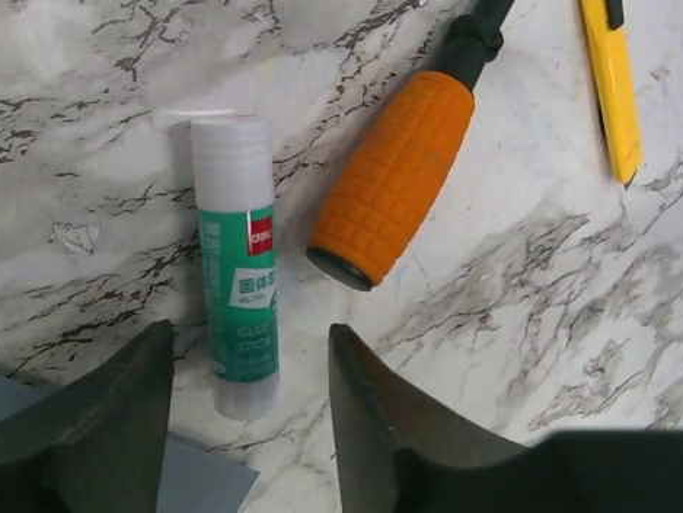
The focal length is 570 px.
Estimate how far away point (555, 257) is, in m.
0.240
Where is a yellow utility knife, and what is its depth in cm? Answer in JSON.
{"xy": [608, 41], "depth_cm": 20.6}
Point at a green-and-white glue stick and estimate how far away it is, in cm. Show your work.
Location: (239, 264)
Edge pixels: (229, 117), (250, 418)
Span in pixels = sqrt((250 - 229)^2 + (418 - 117)^2) = 302 px
Real span ≈ 8.2 cm
Depth = focal length * real span / span in pixels = 570 * 8.2 / 302 = 15.5 cm
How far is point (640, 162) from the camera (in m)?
0.236
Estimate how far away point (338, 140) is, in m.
0.169
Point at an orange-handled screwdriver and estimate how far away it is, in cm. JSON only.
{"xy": [396, 175], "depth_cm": 15.2}
